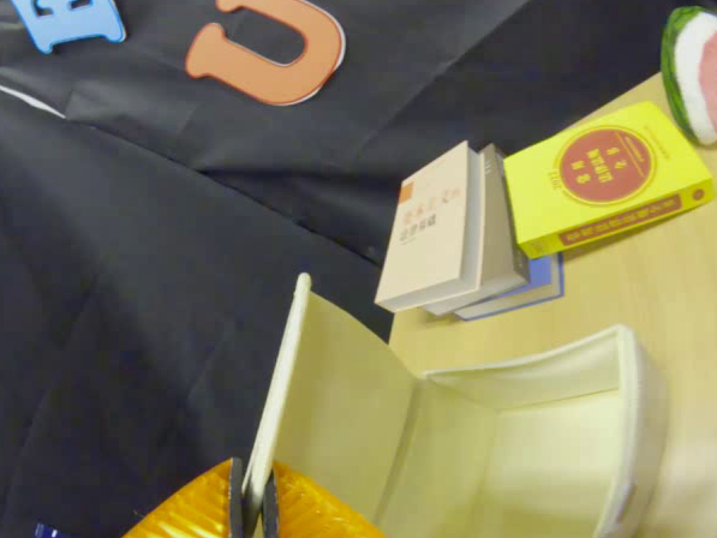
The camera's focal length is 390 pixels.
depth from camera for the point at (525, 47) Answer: 54.6 centimeters
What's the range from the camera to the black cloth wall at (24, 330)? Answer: 66.5 centimeters
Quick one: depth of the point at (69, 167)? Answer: 81.7 centimeters
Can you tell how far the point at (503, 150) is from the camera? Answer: 77.2 centimeters
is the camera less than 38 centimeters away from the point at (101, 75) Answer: Nope
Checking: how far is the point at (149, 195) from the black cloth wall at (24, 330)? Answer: 52.8 centimeters
